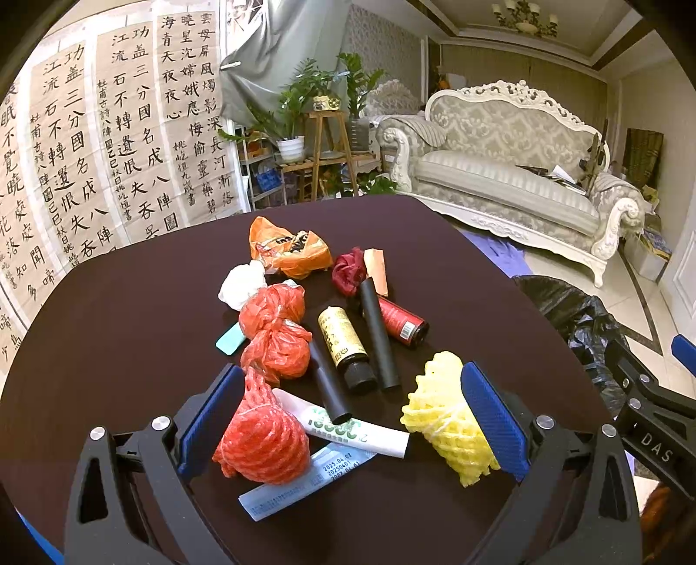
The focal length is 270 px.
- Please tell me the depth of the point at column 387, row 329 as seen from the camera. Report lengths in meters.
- 0.20 m
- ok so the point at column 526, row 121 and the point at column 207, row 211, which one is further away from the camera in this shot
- the point at column 526, row 121
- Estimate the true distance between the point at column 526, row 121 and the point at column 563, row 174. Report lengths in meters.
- 0.52 m
